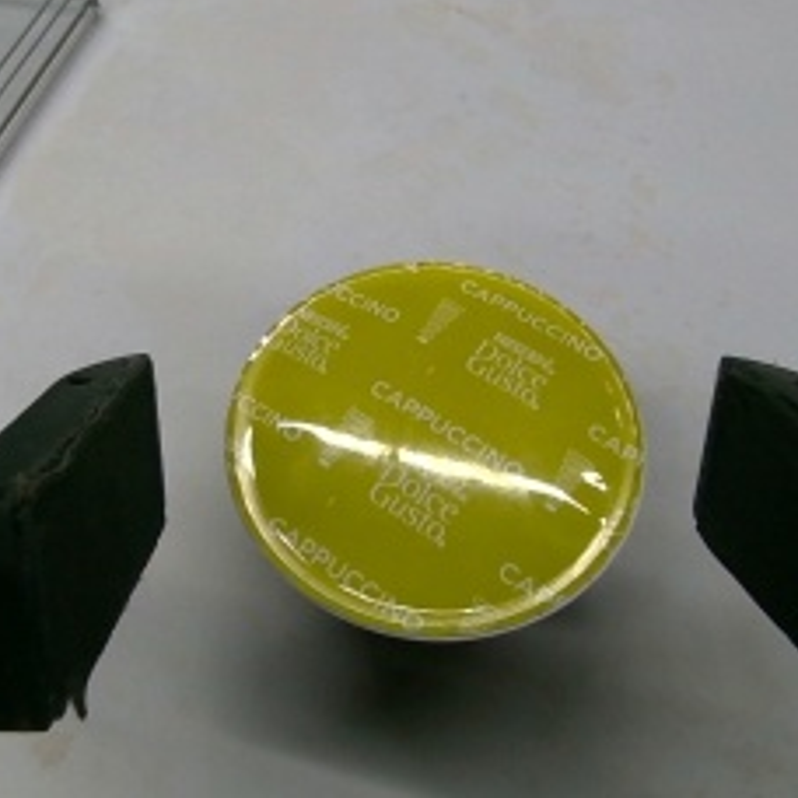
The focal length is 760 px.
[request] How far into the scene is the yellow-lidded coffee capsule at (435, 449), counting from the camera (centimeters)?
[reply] It's 9.7cm away.
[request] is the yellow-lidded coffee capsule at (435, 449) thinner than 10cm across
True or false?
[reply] True
